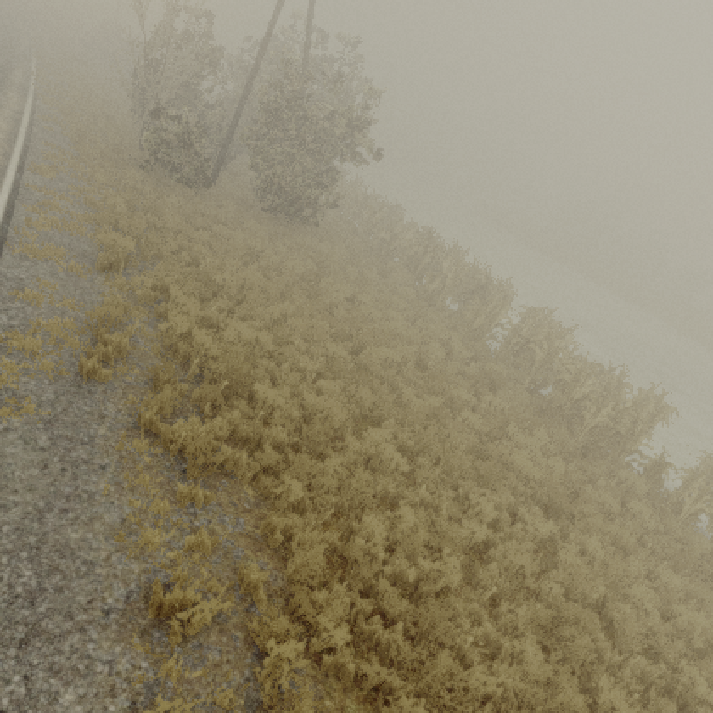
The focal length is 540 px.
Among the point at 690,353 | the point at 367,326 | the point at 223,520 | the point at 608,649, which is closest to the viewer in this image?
the point at 223,520

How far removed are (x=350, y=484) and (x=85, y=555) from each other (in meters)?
3.73

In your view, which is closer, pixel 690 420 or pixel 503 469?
pixel 503 469

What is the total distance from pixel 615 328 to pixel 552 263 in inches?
786

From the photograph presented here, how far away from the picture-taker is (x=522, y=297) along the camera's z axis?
29907 millimetres

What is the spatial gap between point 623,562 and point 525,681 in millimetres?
3250

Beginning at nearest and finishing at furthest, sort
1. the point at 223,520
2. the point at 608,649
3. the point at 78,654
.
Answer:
the point at 78,654
the point at 223,520
the point at 608,649

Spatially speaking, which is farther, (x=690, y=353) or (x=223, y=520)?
(x=690, y=353)

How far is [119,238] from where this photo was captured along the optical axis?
11.4m

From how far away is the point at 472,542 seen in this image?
824 cm

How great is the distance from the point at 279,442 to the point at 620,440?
9.73m

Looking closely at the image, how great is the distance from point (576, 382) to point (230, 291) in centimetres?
872

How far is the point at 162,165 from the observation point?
20339mm

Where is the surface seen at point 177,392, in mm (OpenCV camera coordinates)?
(-2650, 531, 7851)

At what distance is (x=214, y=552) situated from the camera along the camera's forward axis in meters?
6.14

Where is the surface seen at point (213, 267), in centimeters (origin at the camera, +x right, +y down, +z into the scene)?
(-346, -214, 1278)

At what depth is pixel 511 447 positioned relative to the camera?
37.5ft

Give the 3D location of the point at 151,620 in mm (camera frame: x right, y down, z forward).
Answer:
(-1969, 2524, 5126)

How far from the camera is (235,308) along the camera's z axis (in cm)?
1220

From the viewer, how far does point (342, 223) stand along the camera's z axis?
25.4m

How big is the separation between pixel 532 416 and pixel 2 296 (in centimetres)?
1130

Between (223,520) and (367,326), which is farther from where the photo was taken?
(367,326)
